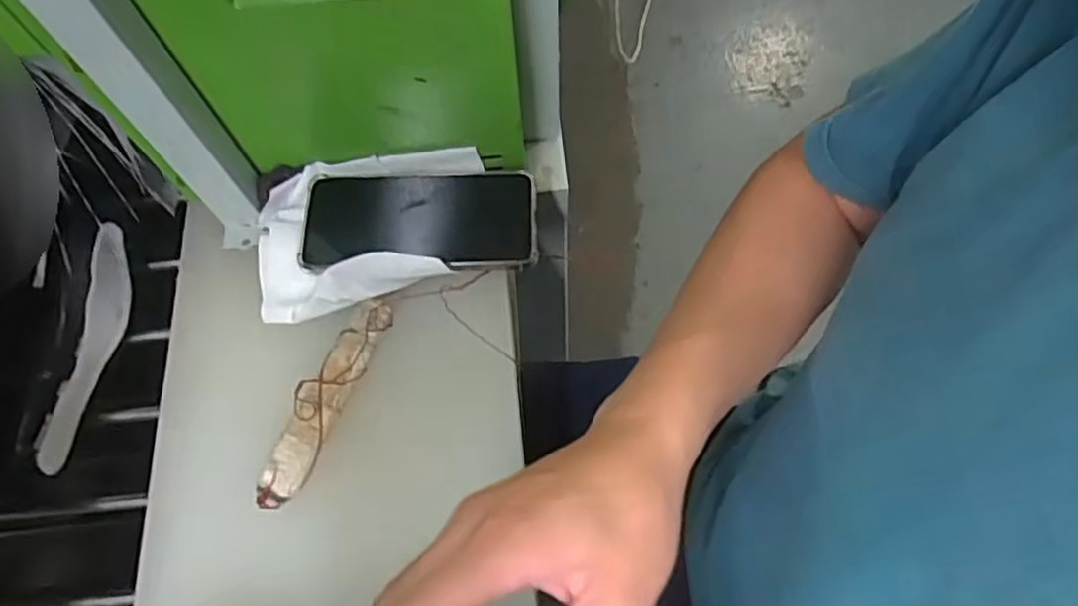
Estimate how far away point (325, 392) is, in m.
0.428
